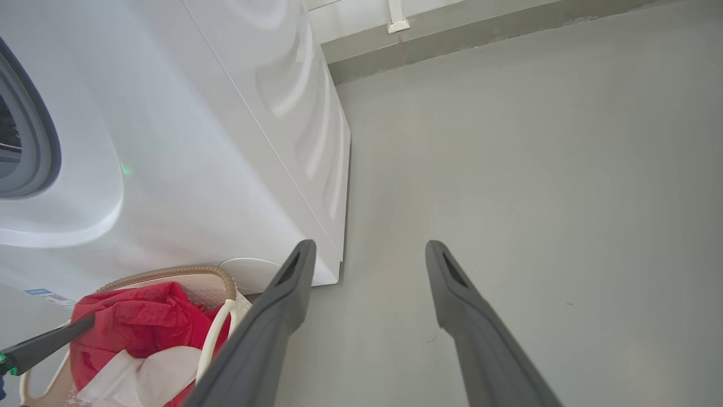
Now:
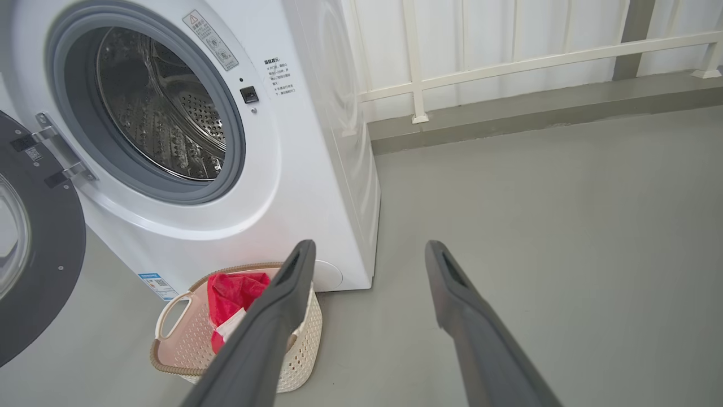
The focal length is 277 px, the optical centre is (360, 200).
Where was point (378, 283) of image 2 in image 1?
[349, 272]
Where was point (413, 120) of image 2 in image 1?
[389, 28]
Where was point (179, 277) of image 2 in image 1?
[74, 291]
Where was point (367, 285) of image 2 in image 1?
[331, 279]
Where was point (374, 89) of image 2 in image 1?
out of view
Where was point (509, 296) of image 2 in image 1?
[543, 281]
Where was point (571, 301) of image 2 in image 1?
[636, 284]
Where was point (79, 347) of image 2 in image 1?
out of view
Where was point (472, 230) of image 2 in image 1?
[479, 180]
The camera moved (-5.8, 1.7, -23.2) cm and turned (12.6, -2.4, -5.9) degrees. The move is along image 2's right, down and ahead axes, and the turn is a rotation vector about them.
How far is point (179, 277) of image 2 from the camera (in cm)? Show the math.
Same point in image 1: (74, 291)
Lens distortion: too large to triangulate
Depth ≈ 67.8 cm
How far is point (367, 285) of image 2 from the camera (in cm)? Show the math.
Same point in image 1: (331, 279)
Lens distortion: small
With the camera's turn undone = (331, 279) rotated by (-12.6, 2.4, 5.9) degrees = (329, 347)
Shift in y = 347 − 285 = 62 px
Pixels from centre = 347 − 200 = 147 px
Depth = (focal length × move down − pixels from centre × move ahead) / shift = (277 × 1.7 − 147 × (-23.2)) / 62 = (470.9 − (-3410.4)) / 62 = 3881.3 / 62 = 62.6 cm
